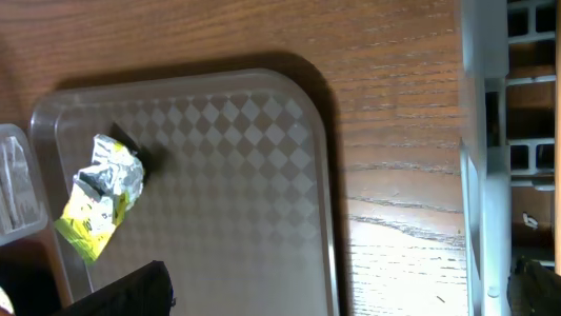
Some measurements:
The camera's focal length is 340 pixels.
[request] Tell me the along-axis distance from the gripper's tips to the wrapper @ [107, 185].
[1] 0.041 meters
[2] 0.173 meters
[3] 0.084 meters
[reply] [2] 0.173 meters
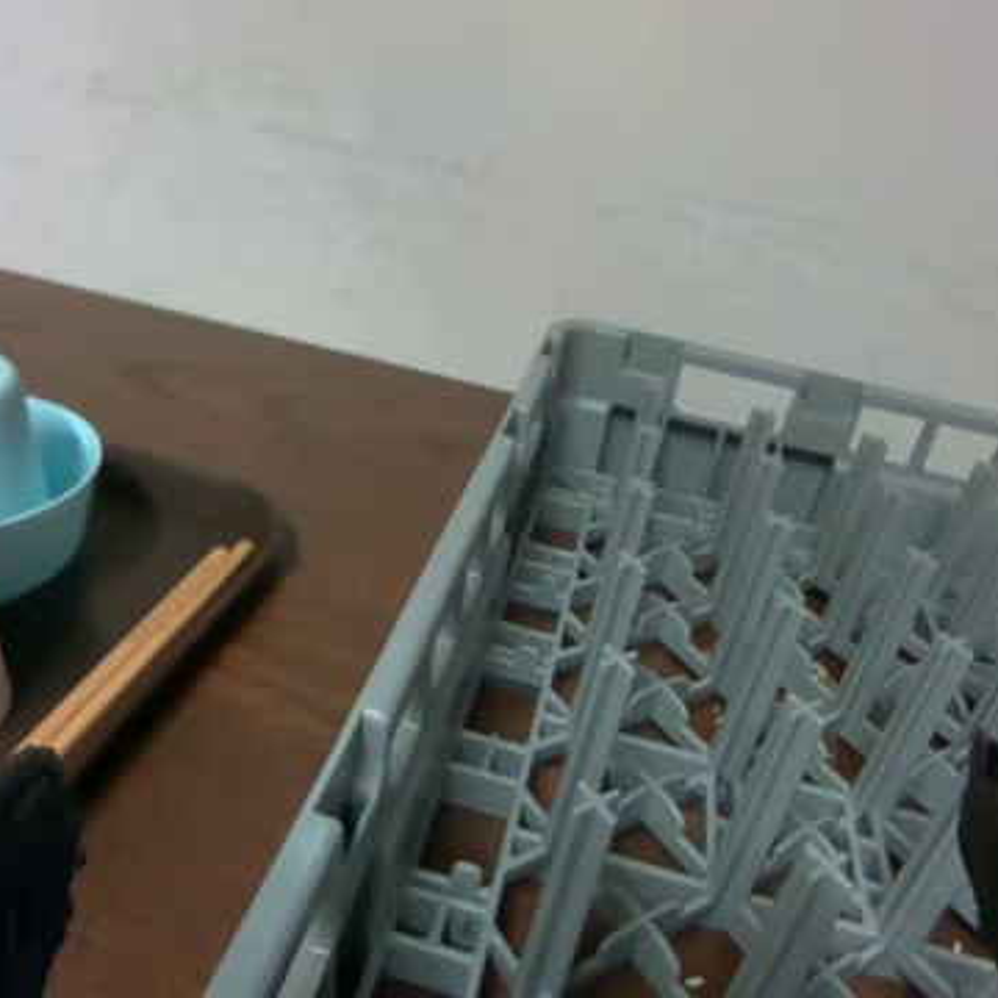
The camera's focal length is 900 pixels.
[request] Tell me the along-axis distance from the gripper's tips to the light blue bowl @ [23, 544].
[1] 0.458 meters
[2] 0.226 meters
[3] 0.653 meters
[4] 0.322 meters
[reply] [2] 0.226 meters
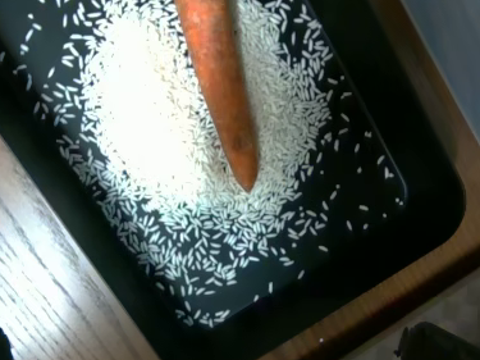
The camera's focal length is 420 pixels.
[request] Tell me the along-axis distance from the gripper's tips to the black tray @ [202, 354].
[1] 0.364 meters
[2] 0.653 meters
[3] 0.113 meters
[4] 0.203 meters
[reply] [3] 0.113 meters
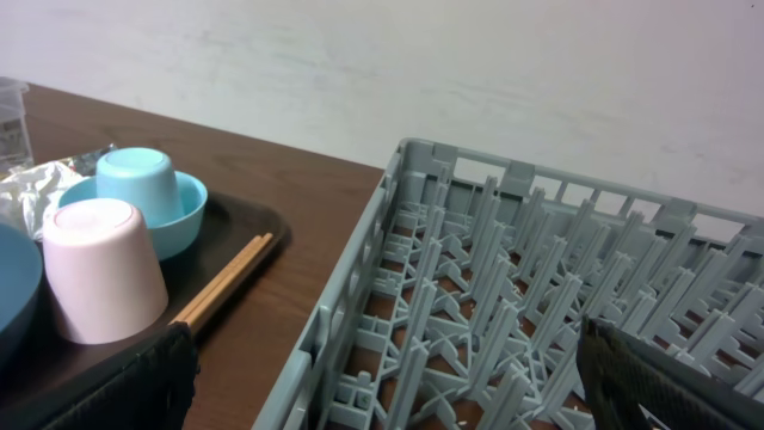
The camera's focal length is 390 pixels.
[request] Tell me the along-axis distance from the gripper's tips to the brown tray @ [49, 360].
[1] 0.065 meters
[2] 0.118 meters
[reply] [2] 0.118 meters
